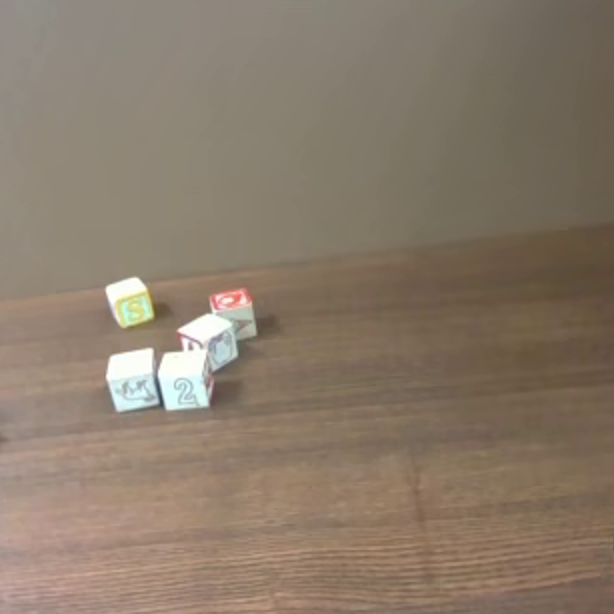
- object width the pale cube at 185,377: 3.5 centimeters
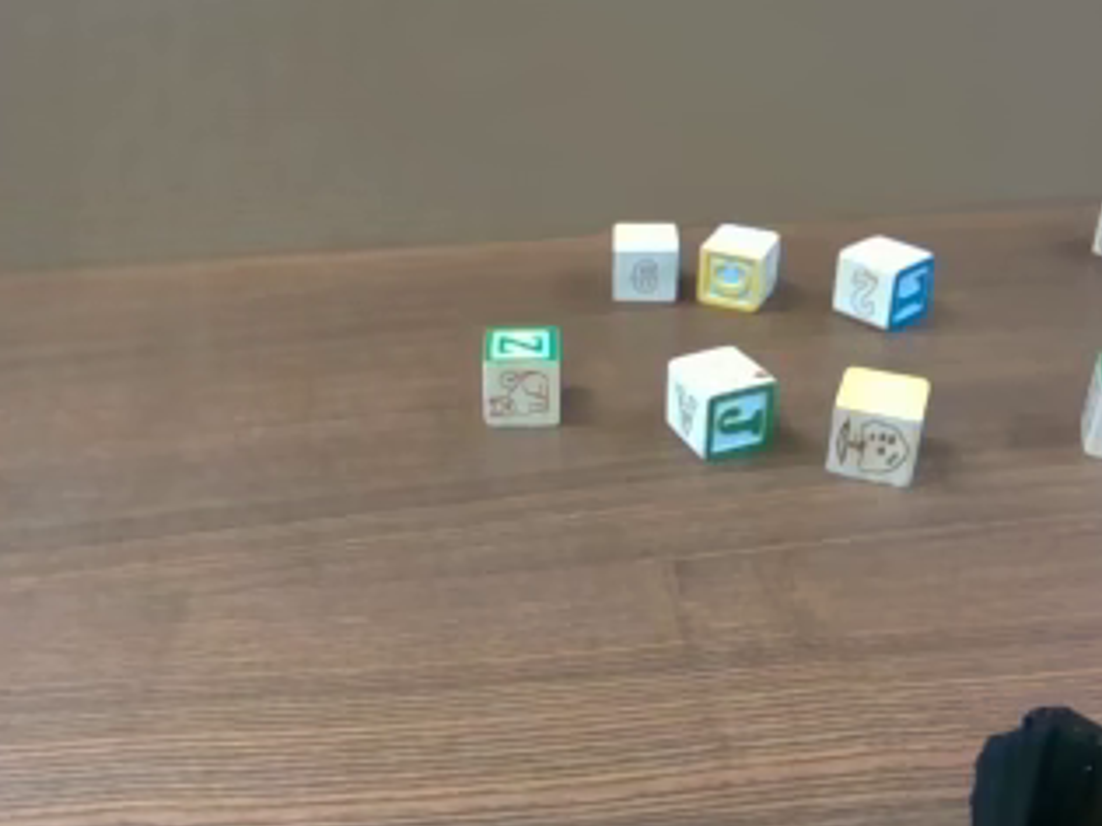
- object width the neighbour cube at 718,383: 3.9 centimeters
